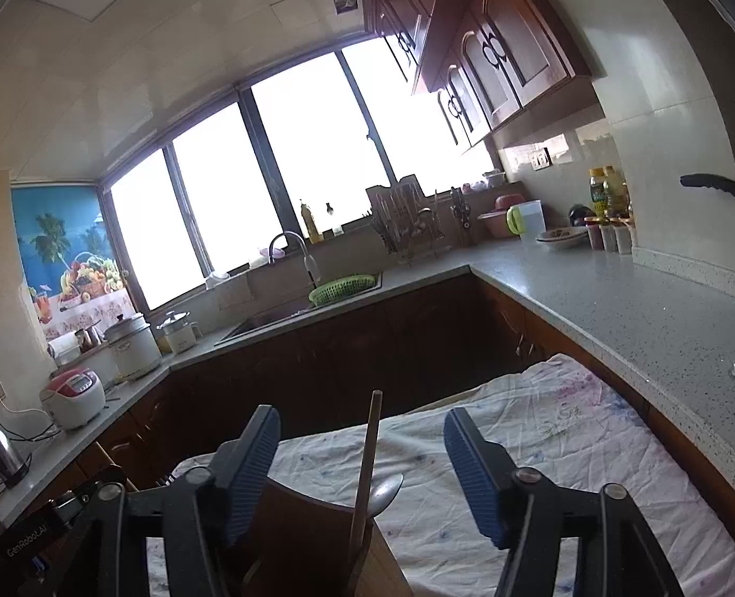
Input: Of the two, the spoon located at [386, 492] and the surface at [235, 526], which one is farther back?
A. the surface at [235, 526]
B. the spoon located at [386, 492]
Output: B
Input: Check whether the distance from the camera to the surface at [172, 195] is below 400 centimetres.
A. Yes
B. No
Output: A
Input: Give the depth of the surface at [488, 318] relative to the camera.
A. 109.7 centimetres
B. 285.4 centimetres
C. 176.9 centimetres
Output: A
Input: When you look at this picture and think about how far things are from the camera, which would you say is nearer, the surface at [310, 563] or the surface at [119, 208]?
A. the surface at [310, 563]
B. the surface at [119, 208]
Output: A
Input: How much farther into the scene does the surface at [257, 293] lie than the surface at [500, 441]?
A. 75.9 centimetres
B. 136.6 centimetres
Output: B
